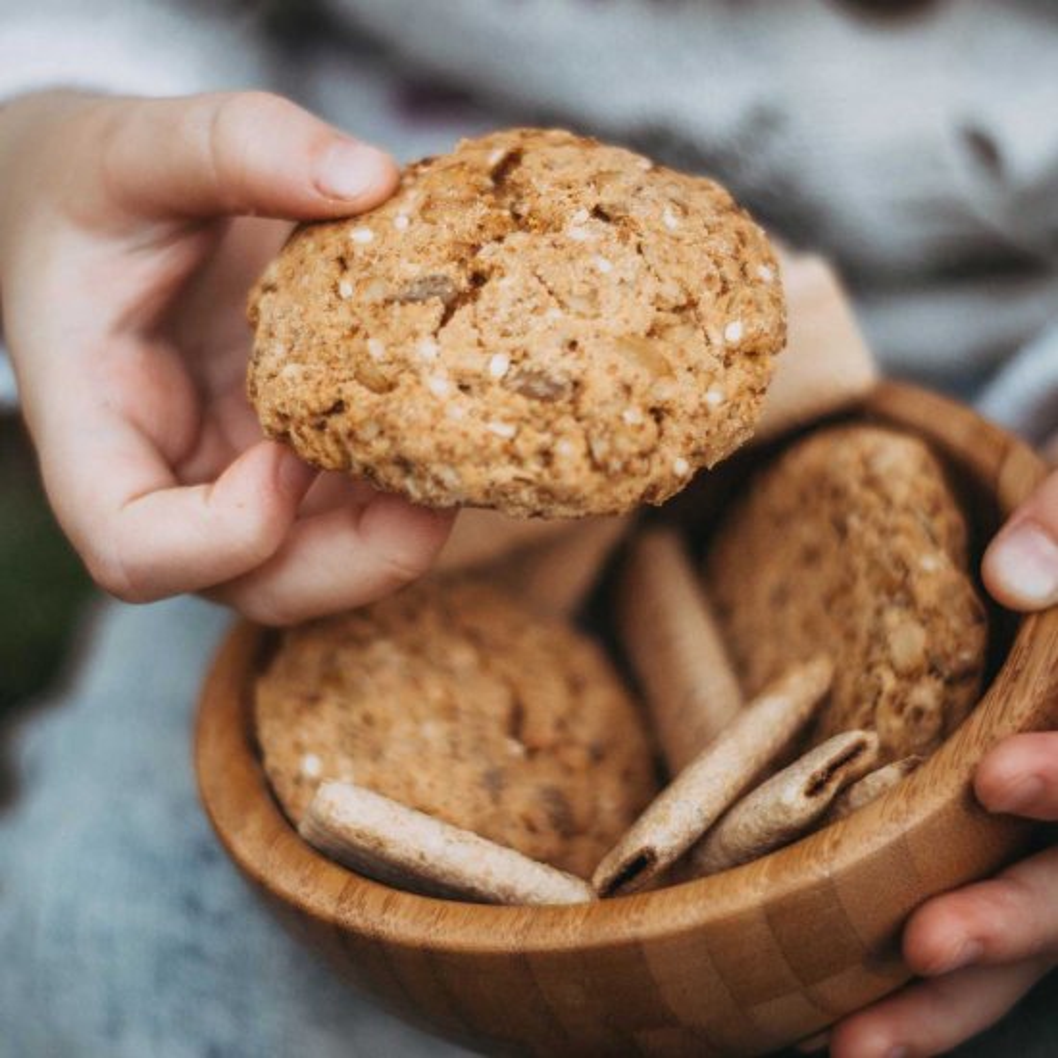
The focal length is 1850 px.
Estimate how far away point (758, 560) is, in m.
0.30
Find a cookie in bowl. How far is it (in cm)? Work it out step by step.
Location: (458, 722)
Endpoints: (262, 672), (651, 772)
Apparent span = √((651 - 262)² + (772 - 672)²) = 402 px
True span ≈ 6.0 cm
Depth = focal length × true span / apparent span = 1850 × 6.0 / 402 = 27.6 cm
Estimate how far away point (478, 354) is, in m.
0.23
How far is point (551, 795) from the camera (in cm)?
27.1
